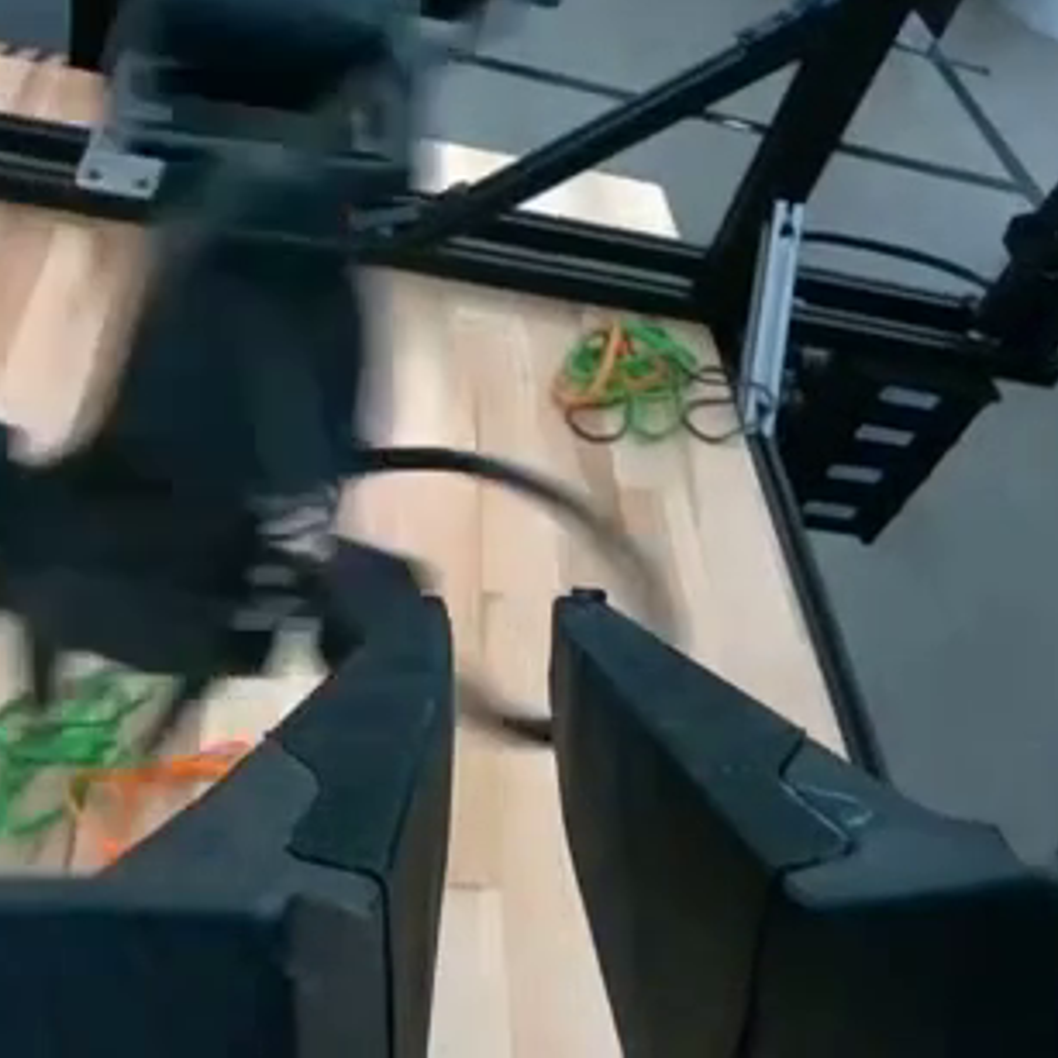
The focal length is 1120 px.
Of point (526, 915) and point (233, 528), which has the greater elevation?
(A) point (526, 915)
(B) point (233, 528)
B

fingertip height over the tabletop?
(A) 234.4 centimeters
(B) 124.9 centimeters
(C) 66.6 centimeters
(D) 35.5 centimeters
D

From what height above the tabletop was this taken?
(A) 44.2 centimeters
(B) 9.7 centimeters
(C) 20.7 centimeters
A

